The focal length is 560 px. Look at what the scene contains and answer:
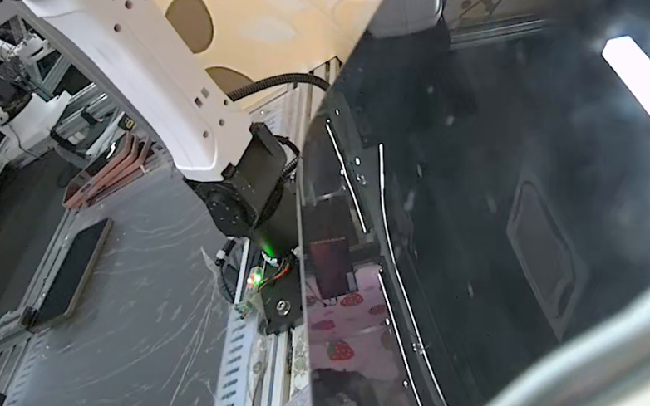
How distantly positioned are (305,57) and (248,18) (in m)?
0.100

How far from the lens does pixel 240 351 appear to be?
586 mm

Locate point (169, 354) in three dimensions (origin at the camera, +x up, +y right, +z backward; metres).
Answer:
(-0.149, -0.163, -0.653)

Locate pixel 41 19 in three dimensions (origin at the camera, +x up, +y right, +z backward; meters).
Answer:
(0.122, -0.194, -0.397)

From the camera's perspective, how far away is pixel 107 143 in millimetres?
1192

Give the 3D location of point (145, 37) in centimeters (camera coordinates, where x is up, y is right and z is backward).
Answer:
(12.0, -13.4, -43.0)

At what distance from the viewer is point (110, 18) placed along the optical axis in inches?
15.81

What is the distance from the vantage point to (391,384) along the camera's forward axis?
74mm

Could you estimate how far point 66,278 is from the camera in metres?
0.893

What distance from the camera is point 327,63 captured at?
0.831m

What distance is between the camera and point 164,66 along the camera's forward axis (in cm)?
44.9

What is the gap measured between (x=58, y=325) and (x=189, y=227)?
231 millimetres

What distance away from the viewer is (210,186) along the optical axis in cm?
53.5

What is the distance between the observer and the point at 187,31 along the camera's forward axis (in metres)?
0.814

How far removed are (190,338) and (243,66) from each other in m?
0.387
